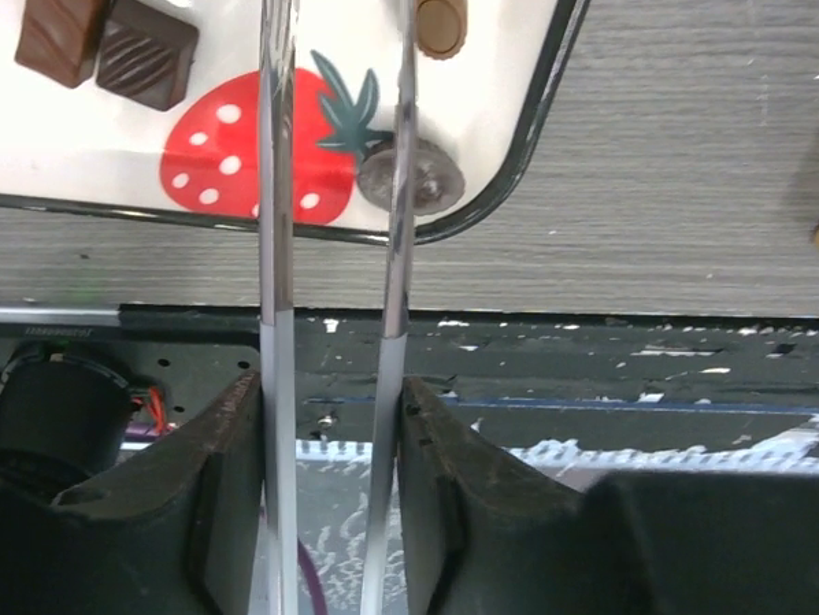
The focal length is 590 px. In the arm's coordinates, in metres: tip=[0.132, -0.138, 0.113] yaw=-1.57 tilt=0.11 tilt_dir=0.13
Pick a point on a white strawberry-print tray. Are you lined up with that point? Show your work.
White strawberry-print tray: at (525, 133)
Where the gripper would land: (333, 180)
Offset right in the image ≈ 0.062 m
Offset up in the image ≈ 0.026 m
Image right, in the arm's axes = (cos(yaw), sin(yaw)) = (cos(-1.57), sin(-1.57)) = (0.001, -1.000)
Image up, in the arm's axes = (-sin(yaw), cos(yaw)) = (1.000, 0.001)
Move = offset right × image right + offset up × image up = 0.062 × (0.001, -1.000) + 0.026 × (1.000, 0.001) = (0.026, -0.062) m
Target = tip + move = (0.132, -0.138) + (0.026, -0.062) = (0.158, -0.200) m
Length of the move = √(0.026² + (-0.062)²) = 0.067 m
Lined up (within 0.02 m)? 0.067 ≥ 0.02, so no
